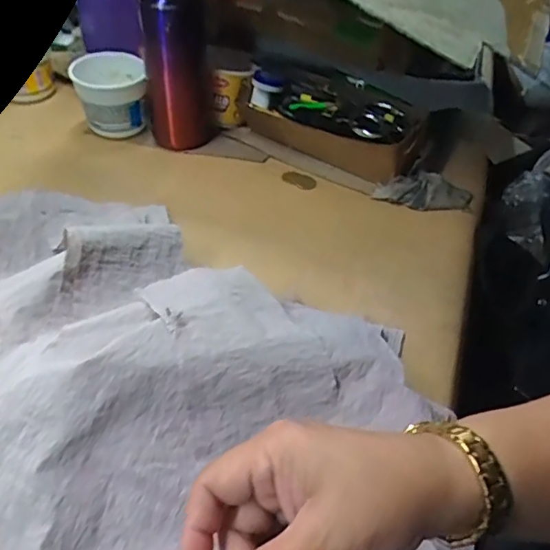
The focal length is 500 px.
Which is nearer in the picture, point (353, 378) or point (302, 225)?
point (353, 378)

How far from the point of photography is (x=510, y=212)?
686mm

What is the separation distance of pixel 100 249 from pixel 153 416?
146 mm

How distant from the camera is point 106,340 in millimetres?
316

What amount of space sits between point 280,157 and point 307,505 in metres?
0.498

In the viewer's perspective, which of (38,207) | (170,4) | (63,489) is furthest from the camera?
(170,4)

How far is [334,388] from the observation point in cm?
33.3

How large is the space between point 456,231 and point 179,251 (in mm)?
301

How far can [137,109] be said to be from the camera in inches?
24.97

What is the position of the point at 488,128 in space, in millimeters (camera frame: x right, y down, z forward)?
(285, -196, 670)

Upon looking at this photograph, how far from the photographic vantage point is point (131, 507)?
11.19 inches

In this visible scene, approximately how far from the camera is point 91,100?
61.3 cm

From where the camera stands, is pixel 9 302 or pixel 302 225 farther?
pixel 302 225

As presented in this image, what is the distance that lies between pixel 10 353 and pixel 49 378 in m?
0.055

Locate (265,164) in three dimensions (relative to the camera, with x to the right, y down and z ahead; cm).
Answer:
(-1.2, -13.8, 62.6)

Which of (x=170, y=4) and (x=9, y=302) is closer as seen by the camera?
(x=9, y=302)

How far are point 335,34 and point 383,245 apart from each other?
246 mm

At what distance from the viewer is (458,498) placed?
20.4cm

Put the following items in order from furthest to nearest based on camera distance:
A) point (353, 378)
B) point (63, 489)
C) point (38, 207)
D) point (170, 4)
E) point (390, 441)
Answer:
1. point (170, 4)
2. point (38, 207)
3. point (353, 378)
4. point (63, 489)
5. point (390, 441)

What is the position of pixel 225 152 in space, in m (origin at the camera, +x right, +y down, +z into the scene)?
(-0.063, -0.158, 0.647)

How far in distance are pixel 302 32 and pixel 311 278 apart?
30.7cm

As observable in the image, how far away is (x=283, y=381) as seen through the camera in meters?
0.321

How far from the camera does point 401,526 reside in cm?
19.2
